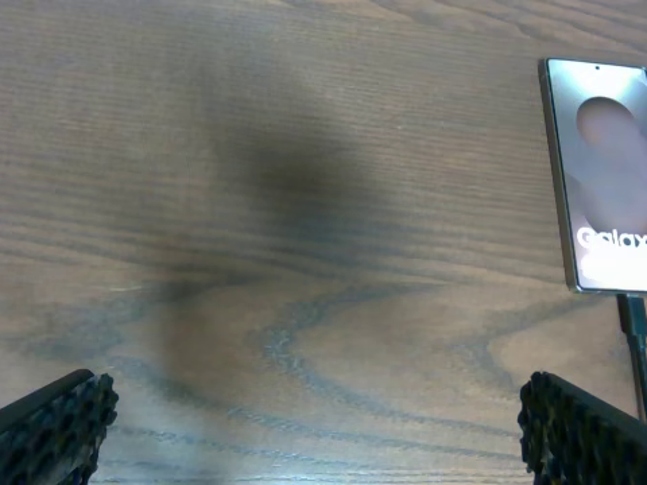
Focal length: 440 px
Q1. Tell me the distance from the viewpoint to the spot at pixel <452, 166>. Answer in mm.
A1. Around 274 millimeters

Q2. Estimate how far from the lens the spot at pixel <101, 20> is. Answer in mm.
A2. Around 262 millimeters

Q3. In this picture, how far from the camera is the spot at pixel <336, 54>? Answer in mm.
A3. Around 283 millimeters

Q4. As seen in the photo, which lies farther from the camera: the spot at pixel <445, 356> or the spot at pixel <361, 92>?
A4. The spot at pixel <361, 92>

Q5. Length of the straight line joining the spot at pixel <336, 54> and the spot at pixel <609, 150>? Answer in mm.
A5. Around 192 millimeters

